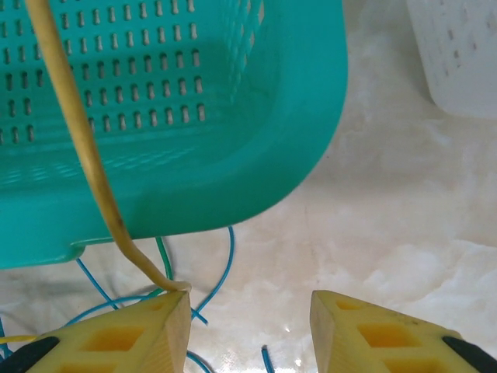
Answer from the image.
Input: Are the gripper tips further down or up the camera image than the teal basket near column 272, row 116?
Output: down
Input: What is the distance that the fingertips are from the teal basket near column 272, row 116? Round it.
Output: 0.06 m
